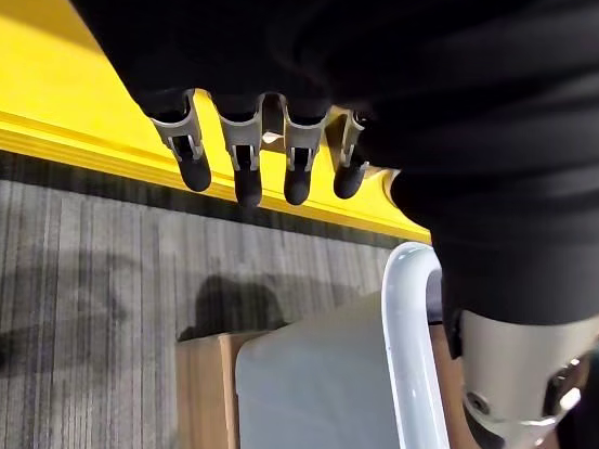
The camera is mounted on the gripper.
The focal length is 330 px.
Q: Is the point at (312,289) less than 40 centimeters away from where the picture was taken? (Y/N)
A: N
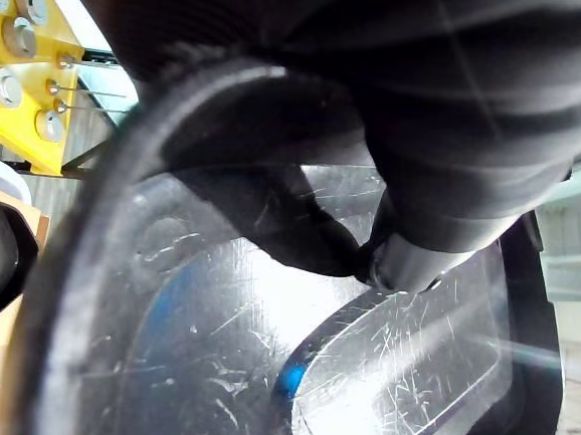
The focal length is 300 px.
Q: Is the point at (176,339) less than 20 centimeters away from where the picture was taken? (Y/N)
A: Y
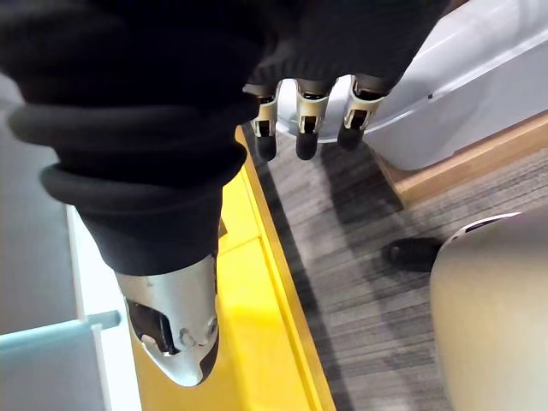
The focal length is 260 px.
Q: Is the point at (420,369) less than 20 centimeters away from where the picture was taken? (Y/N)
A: N
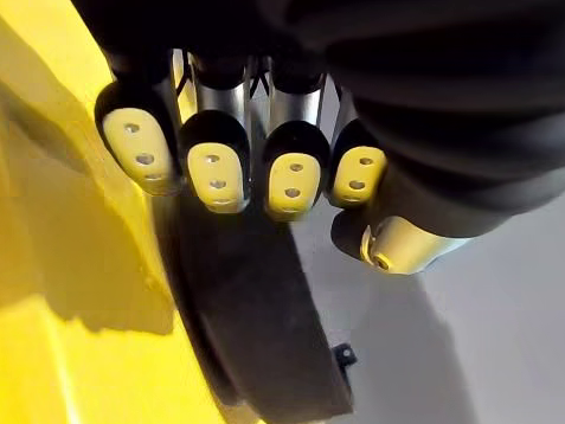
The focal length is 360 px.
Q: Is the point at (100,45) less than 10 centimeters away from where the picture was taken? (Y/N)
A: Y
